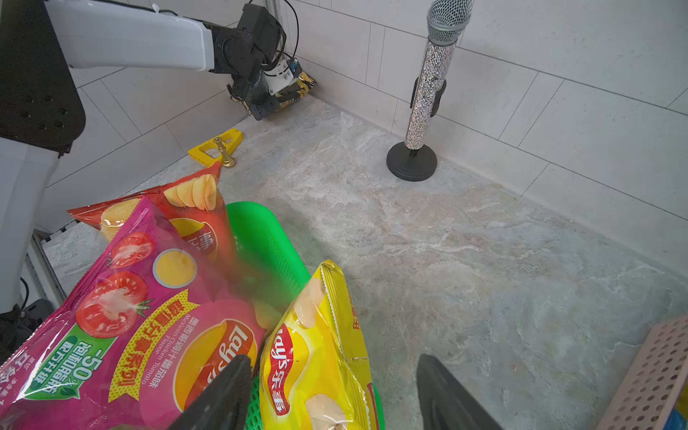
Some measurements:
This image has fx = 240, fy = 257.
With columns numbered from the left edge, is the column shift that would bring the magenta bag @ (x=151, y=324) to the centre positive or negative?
Positive.

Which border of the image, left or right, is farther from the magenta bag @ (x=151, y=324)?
Right.

